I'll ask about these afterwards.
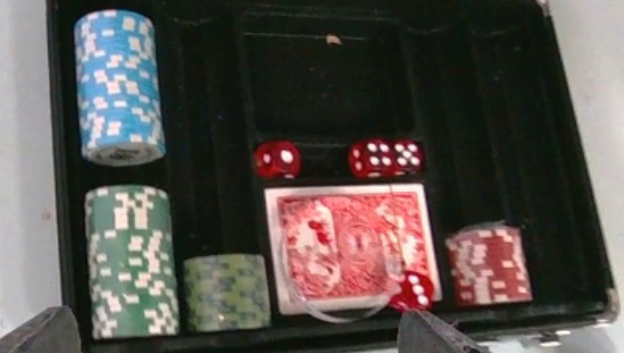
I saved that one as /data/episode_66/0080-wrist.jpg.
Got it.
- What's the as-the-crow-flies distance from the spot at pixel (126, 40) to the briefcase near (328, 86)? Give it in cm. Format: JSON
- {"value_cm": 12.5}
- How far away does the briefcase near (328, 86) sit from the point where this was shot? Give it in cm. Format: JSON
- {"value_cm": 40.3}
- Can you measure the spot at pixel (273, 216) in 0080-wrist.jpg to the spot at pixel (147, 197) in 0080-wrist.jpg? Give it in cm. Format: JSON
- {"value_cm": 7.0}
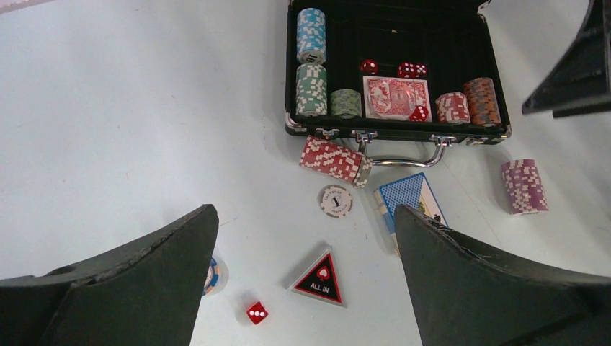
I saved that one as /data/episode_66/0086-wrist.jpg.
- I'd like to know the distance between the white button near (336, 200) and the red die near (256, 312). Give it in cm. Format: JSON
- {"value_cm": 15.5}
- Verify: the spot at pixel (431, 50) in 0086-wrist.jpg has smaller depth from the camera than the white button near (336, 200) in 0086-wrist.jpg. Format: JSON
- {"value": false}
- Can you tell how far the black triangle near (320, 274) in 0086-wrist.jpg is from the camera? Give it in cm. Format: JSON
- {"value_cm": 35.0}
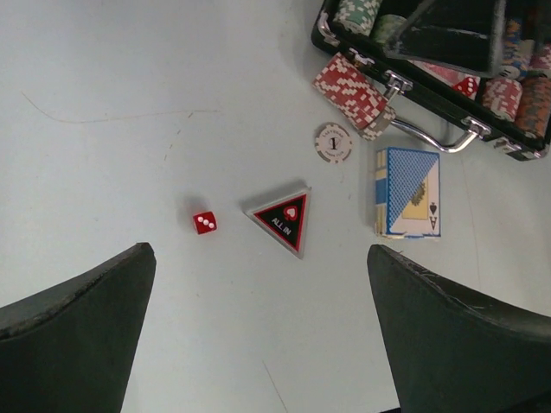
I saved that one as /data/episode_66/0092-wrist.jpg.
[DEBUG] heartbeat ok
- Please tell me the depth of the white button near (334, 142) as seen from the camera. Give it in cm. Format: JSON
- {"value_cm": 38.1}
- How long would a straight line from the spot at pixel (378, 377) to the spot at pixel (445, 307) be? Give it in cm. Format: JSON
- {"value_cm": 33.2}
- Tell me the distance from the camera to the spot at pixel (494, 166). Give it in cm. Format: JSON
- {"value_cm": 44.6}
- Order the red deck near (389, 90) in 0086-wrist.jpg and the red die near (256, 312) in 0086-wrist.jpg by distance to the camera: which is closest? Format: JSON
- {"value": "red die"}
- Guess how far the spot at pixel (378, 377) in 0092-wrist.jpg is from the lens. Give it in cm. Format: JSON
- {"value_cm": 37.7}
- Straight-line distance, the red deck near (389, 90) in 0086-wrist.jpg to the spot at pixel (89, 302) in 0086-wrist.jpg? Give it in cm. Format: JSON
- {"value_cm": 40.2}
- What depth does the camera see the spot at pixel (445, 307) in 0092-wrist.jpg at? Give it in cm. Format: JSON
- {"value_cm": 8.7}
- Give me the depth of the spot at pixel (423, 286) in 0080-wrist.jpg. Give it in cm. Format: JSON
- {"value_cm": 35.0}
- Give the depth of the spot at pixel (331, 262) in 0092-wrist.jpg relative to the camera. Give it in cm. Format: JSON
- {"value_cm": 37.2}
